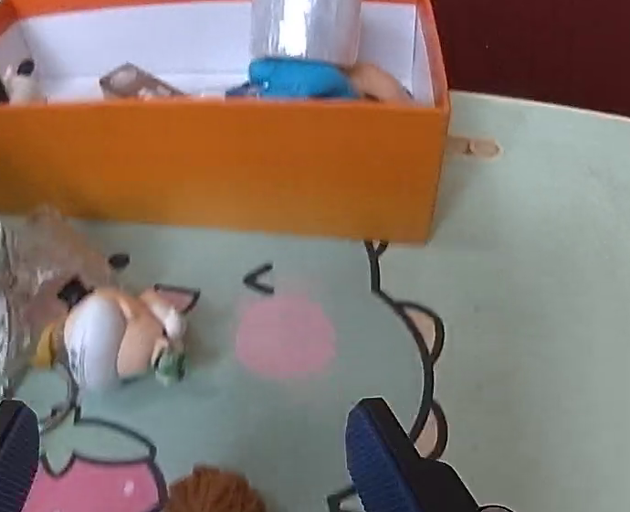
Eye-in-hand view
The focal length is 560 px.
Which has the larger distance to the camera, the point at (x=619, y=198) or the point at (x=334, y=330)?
the point at (x=619, y=198)
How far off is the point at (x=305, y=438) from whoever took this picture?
17.3 centimetres
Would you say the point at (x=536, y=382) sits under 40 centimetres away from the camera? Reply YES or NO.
YES
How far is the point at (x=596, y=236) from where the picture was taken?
23.3 centimetres
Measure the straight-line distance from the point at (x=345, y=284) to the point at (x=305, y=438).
6.4 centimetres
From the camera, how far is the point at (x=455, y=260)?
22.4 centimetres
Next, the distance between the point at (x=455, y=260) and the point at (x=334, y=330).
6.0 centimetres
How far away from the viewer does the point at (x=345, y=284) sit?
21.5 centimetres
